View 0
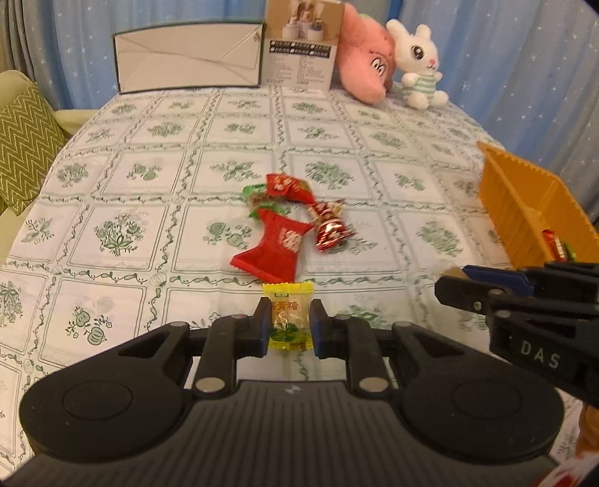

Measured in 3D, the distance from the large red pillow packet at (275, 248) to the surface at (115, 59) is 48 cm.
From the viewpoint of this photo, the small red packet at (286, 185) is 25 cm away.
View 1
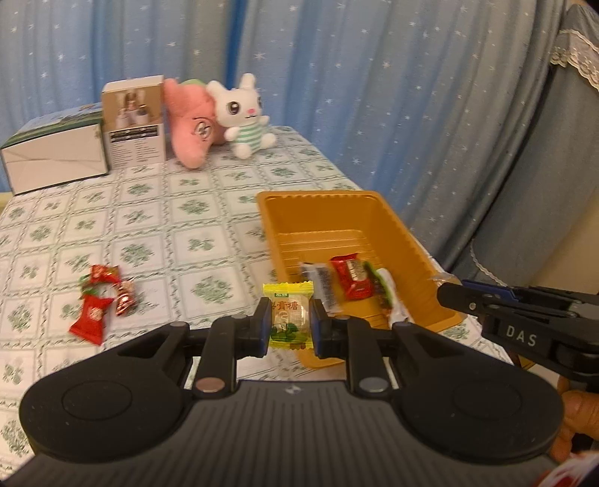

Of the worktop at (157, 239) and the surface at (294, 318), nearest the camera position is the surface at (294, 318).
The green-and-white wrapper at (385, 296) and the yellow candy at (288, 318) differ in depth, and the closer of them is the yellow candy.
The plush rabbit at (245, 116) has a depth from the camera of 57 cm.
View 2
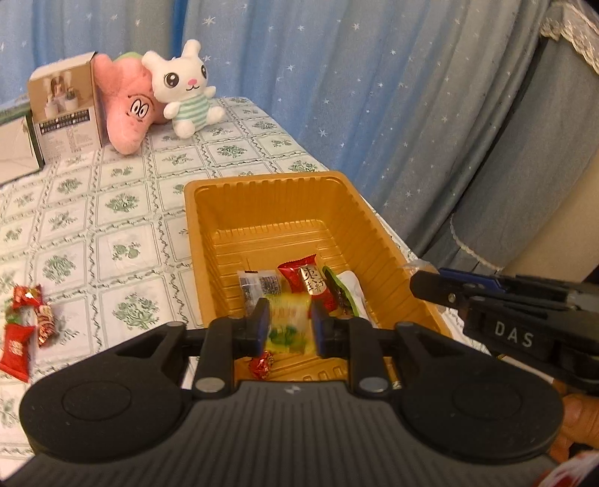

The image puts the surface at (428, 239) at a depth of 132 cm.
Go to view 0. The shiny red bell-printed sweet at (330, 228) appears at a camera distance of 23 cm.
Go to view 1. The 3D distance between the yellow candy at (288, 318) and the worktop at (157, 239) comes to 33 cm.
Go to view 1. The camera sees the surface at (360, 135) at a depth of 94 cm.
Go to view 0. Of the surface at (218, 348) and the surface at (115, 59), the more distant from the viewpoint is the surface at (115, 59).
